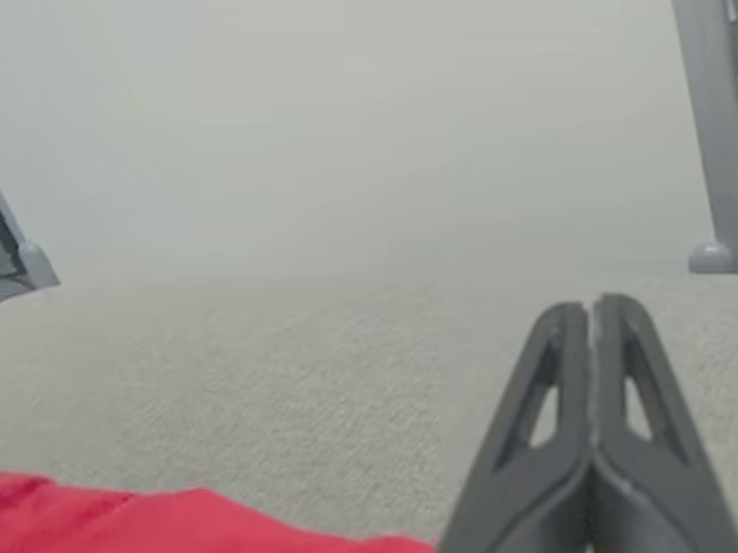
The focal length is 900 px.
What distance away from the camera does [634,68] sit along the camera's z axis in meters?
0.705

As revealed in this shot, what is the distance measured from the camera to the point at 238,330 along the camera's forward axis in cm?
55.6

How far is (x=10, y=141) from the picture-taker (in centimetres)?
128.5

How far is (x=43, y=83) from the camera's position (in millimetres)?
1186

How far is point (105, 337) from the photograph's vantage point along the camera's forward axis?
0.600 metres

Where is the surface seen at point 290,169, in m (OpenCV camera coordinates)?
(-0.078, -0.115, 0.994)

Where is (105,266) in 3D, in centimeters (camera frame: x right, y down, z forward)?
(-32.5, -1.5, 126.0)

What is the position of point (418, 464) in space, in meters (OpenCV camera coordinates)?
(0.021, 0.076, 0.373)

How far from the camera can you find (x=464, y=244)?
0.893 meters

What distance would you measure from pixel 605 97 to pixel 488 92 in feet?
0.377

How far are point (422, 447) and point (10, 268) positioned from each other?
4.735ft

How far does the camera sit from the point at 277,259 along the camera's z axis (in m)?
1.063

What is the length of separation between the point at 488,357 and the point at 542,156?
403 millimetres

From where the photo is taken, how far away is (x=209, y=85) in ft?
3.330

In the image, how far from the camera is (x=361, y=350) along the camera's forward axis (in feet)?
1.589
